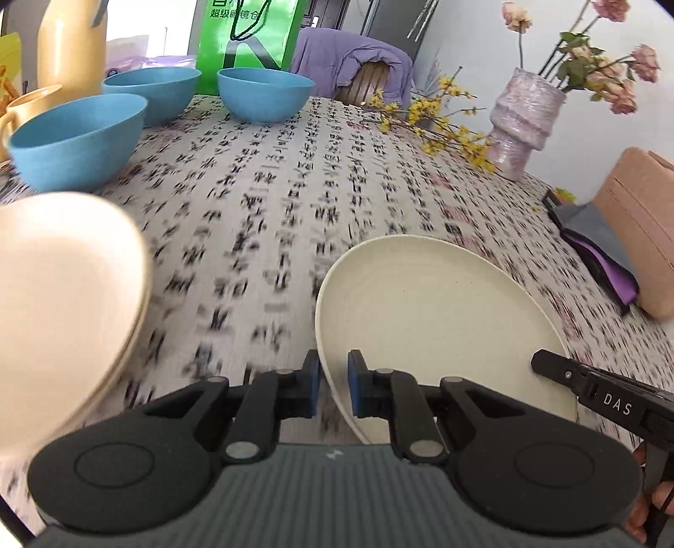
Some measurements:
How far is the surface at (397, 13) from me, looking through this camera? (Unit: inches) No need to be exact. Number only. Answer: 82
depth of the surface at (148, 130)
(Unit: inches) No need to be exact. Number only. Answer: 13
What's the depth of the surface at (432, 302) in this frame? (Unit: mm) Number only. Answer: 216
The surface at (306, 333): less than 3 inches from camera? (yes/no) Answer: No.
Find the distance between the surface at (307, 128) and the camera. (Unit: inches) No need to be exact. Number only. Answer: 17
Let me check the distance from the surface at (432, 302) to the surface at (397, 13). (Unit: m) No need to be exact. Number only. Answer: 3.13
